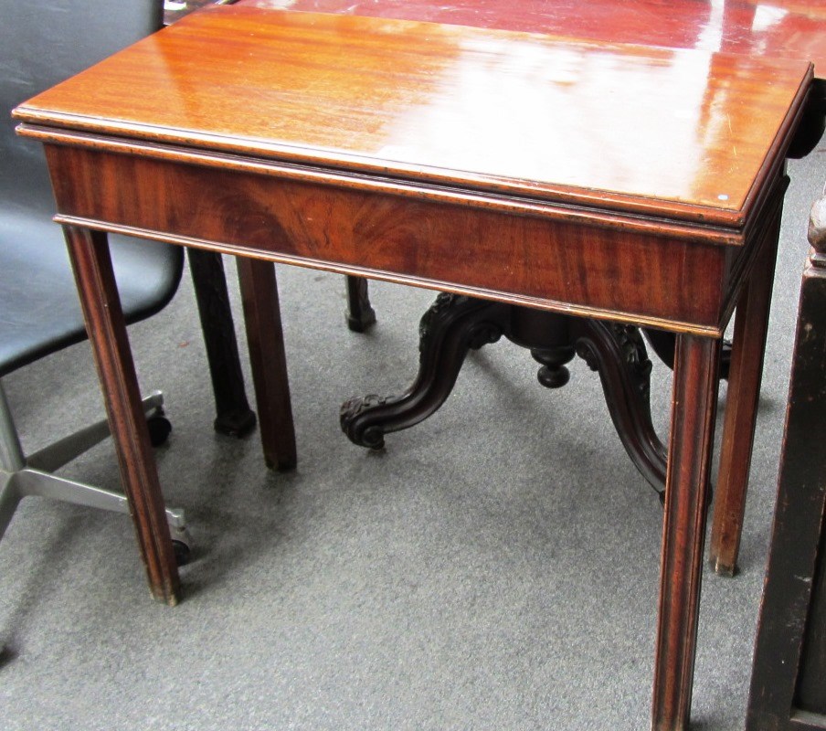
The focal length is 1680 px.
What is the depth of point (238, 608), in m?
2.373
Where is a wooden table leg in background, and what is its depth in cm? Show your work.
Location: (742, 406)
Edges: (720, 573), (783, 186)
Size in the image = √((783 - 720)² + (573 - 186)²) = 392 px
Actual size ≈ 52.9 cm
Depth = focal length · actual size / size in the image = 1680 · 52.9 / 392 = 226.7 cm
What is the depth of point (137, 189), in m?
1.971
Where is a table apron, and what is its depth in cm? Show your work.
Location: (402, 238)
Edges: (51, 173), (731, 293)
Size in the image = √((731 - 51)² + (293 - 173)²) = 691 px
Actual size ≈ 76.7 cm
Depth = focal length · actual size / size in the image = 1680 · 76.7 / 691 = 186.5 cm
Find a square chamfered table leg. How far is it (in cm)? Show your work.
Location: (123, 407)
Edges: (82, 228), (170, 604)
Size in the image = √((170 - 82)² + (604 - 228)²) = 386 px
Actual size ≈ 50.3 cm
Depth = focal length · actual size / size in the image = 1680 · 50.3 / 386 = 218.9 cm
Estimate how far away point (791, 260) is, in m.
3.184
